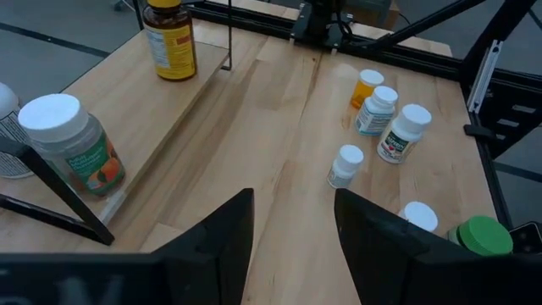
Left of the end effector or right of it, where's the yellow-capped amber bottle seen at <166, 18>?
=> Left
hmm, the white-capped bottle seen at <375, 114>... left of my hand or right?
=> Right
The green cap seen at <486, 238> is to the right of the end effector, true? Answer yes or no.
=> Yes
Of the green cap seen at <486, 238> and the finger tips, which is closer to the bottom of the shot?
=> The green cap seen at <486, 238>
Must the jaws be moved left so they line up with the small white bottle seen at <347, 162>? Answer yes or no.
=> No
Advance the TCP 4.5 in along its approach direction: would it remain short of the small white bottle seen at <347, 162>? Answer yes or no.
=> Yes
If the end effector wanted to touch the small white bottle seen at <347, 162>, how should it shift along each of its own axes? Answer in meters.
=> Right by 0.093 m, then down by 0.083 m, then forward by 0.258 m
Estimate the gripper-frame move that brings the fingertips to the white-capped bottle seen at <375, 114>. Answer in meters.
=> Right by 0.165 m, then down by 0.040 m, then forward by 0.369 m
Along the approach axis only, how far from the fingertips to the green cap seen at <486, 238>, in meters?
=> 0.147 m
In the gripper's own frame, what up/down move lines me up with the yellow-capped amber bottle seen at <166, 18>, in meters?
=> Up by 0.108 m
